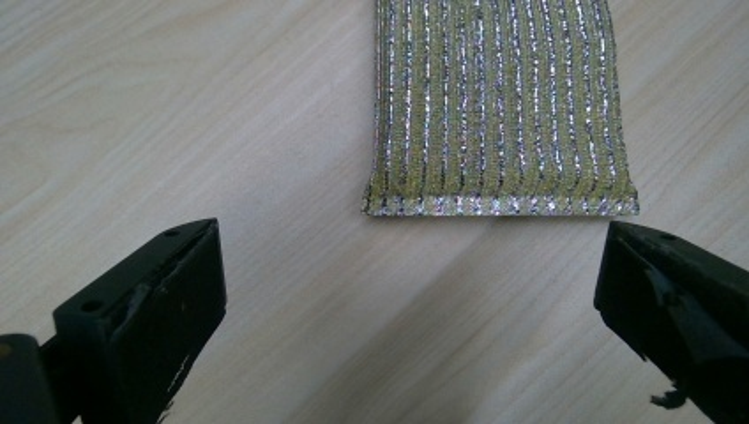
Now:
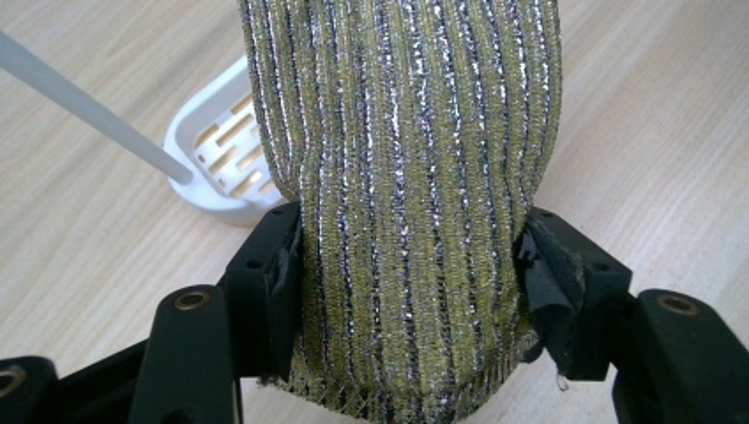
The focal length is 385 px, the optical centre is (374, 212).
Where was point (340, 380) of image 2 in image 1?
moved
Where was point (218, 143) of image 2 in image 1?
out of view
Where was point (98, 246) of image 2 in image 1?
out of view
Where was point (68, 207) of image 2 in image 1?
out of view
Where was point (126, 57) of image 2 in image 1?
out of view
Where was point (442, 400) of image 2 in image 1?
out of view
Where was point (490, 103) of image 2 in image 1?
moved
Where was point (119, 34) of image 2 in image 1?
out of view
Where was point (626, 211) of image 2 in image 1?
out of view
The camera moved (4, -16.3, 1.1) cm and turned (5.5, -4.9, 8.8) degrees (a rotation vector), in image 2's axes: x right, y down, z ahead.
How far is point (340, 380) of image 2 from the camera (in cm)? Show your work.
Match in image 1: it moved, so can't triangulate
Estimated depth: about 8.5 cm
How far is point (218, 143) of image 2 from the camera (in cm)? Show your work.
Match in image 1: out of view, so can't triangulate
Estimated depth: about 18.5 cm
